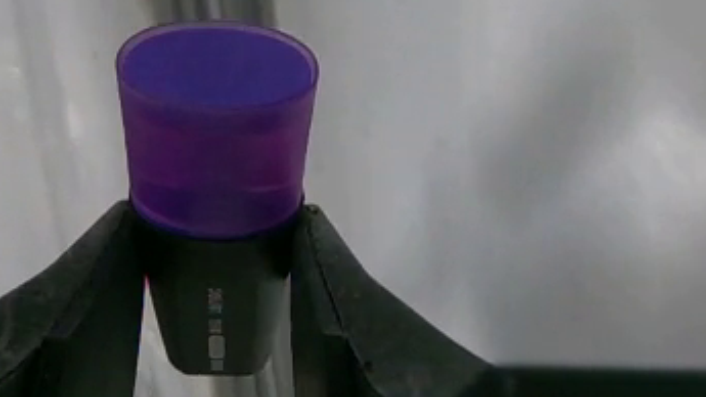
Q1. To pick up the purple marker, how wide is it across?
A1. 2.5 centimeters

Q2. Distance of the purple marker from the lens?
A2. 10.0 centimeters

